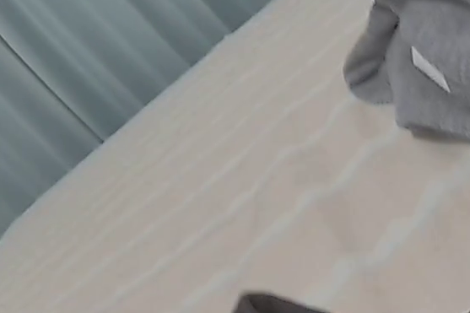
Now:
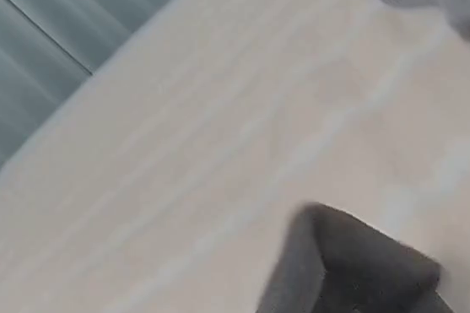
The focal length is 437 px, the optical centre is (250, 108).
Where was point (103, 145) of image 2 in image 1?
[109, 211]
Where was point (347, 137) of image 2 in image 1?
[313, 215]
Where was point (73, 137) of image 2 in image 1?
[81, 202]
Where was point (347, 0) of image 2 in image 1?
[328, 92]
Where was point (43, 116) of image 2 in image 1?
[52, 177]
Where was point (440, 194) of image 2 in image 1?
[377, 264]
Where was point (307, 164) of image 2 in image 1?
[279, 236]
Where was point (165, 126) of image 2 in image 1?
[167, 198]
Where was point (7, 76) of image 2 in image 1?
[20, 136]
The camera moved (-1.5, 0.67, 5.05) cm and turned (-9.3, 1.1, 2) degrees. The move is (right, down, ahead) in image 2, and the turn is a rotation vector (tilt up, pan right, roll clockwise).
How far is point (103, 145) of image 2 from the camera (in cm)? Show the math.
Same point in image 1: (109, 211)
Lens distortion: too large to triangulate
Estimated depth ≈ 55.5 cm
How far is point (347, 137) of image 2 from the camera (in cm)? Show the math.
Same point in image 1: (313, 215)
Lens distortion: small
With the camera's turn undone = (313, 215) rotated by (9.3, -1.1, -2) degrees = (305, 140)
Parallax in x = 305 - 347 = -42 px
Pixels from centre = 305 - 250 = 55 px
Depth = (focal length × move right - pixels from centre × move ahead) / parallax = (437 × (-1.5) - 55 × 5.05) / (-42) = (-655.5 - 277.75) / (-42) = -933.25 / (-42) = 22.2 cm
